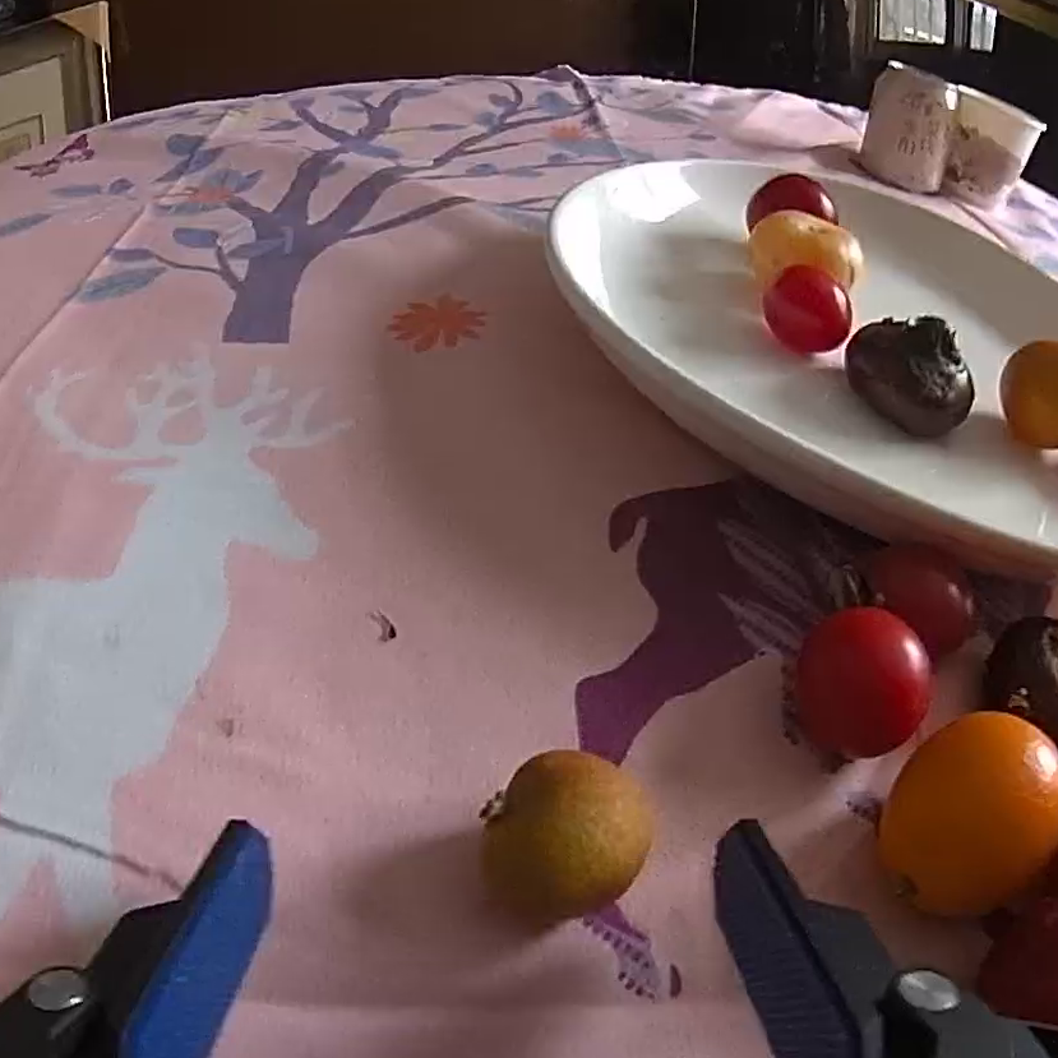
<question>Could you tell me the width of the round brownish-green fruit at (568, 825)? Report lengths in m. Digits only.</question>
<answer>0.026</answer>
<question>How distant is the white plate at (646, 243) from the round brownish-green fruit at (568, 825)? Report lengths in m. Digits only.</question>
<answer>0.238</answer>
